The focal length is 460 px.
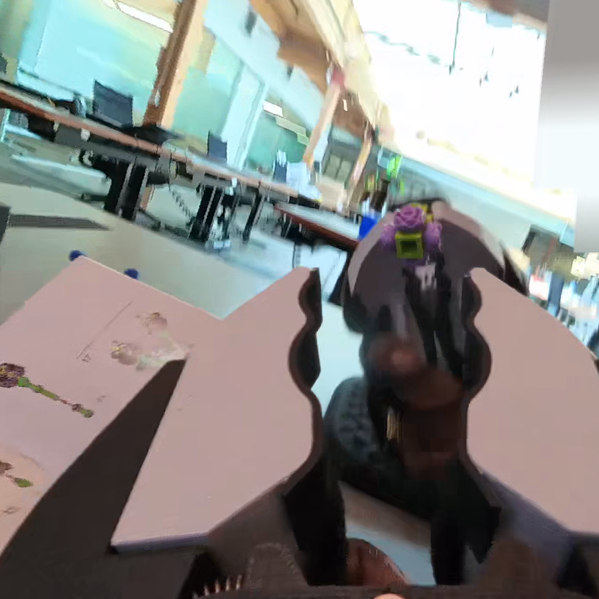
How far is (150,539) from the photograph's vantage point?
0.217 ft

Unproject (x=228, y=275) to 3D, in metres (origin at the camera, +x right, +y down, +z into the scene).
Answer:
(-0.098, -0.033, 0.742)

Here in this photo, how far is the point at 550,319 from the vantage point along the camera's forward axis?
0.308 ft

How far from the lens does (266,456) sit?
0.245 ft

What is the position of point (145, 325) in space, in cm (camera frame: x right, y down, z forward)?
(-7.9, 1.6, 27.4)

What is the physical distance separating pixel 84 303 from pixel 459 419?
8.28 inches

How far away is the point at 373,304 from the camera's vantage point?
201 mm

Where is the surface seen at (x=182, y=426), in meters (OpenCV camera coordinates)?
(-0.018, 0.022, 0.083)

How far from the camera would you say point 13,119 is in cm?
570.2

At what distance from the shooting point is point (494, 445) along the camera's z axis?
0.224ft

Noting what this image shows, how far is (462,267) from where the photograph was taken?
0.173 meters

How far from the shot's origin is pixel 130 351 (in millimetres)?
264

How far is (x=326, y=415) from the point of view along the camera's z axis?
1.155 feet
